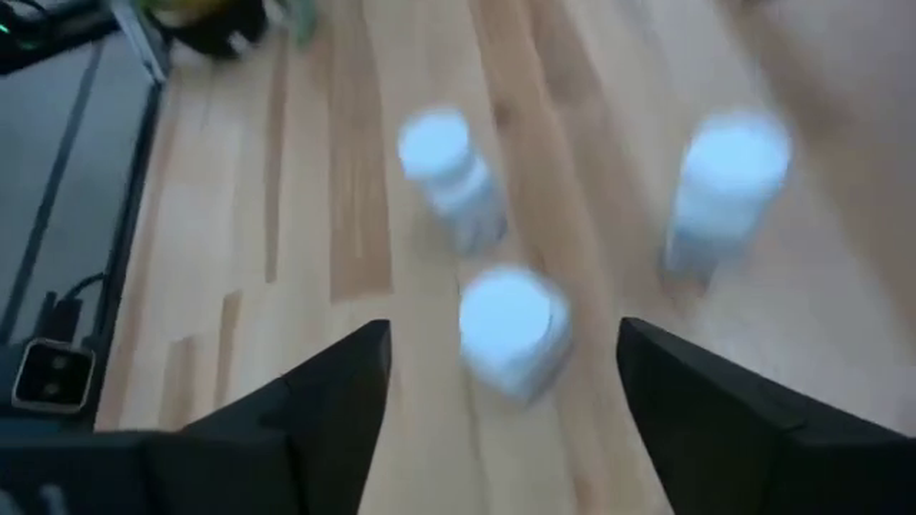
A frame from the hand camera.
in-plane offset from the gripper axis to the white bottle at [444, 163] ... 0.022 metres to the left and 0.020 metres up
side offset from the gripper to the small bottle at [513, 321] ... 0.009 metres to the right
the small bottle at [513, 321] along-axis offset from the jaw tips ... 0.076 metres
